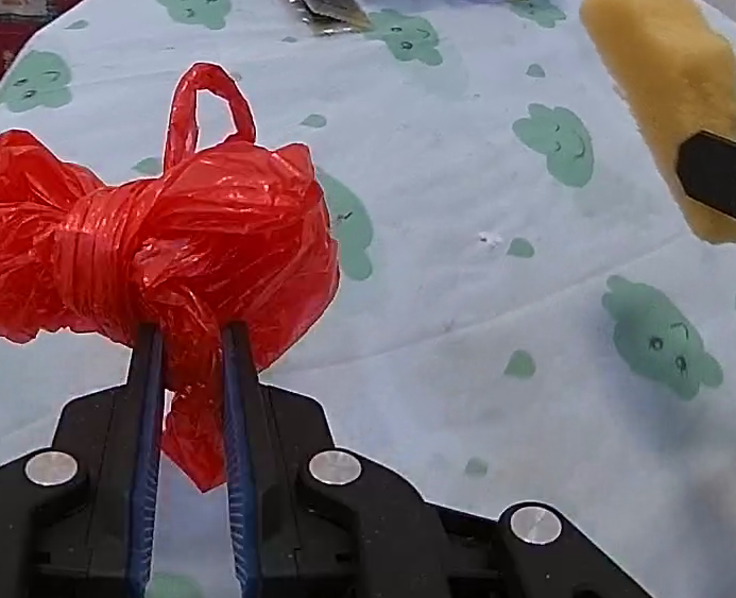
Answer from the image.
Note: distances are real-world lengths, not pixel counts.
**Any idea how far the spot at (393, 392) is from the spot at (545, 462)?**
approximately 5.9 cm

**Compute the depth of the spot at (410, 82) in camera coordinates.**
approximately 34.7 cm

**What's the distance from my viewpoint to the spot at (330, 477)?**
approximately 8.0 cm

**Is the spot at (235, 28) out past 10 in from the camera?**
yes

